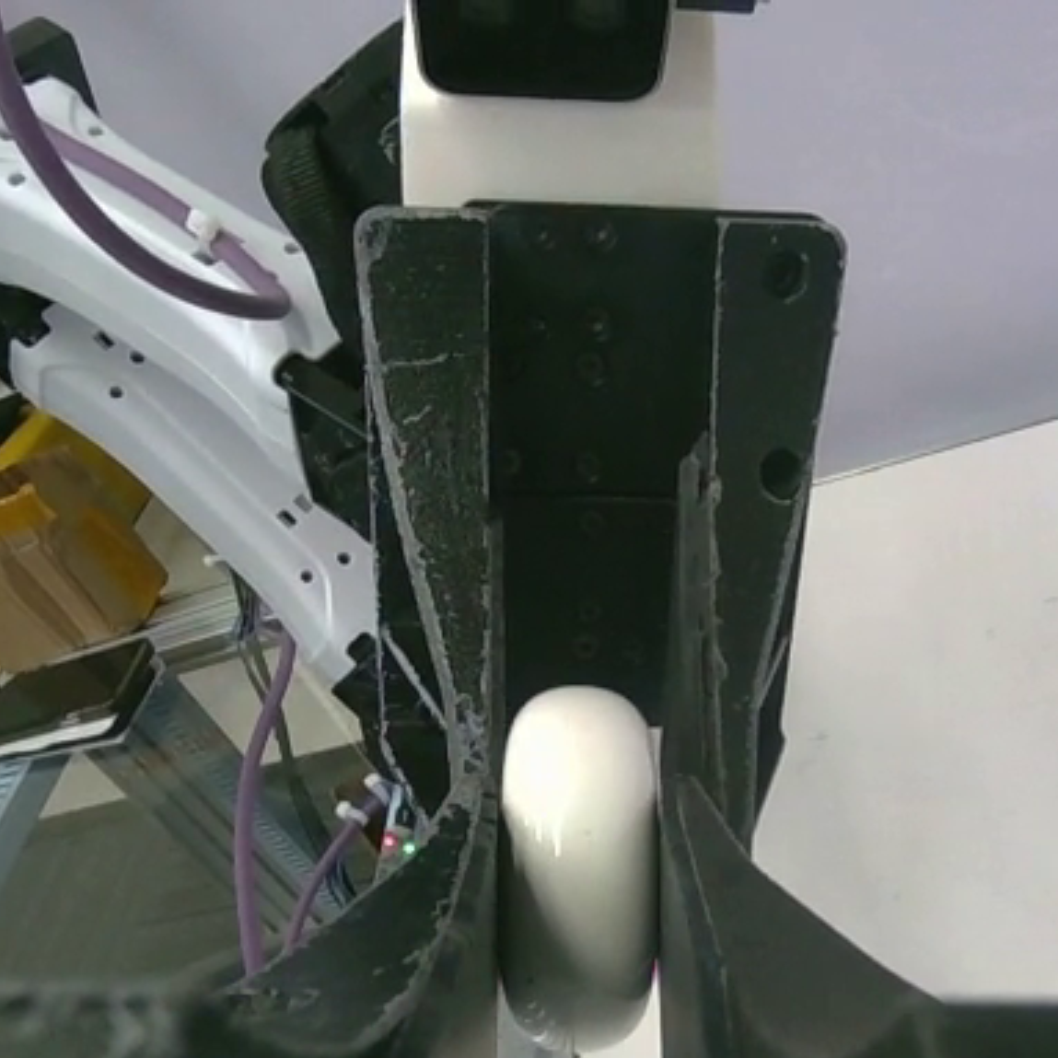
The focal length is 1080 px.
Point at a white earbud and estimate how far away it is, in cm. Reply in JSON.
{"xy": [581, 785], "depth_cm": 12.9}
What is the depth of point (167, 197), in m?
0.357
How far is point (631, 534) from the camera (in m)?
0.197
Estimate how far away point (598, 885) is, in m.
0.125
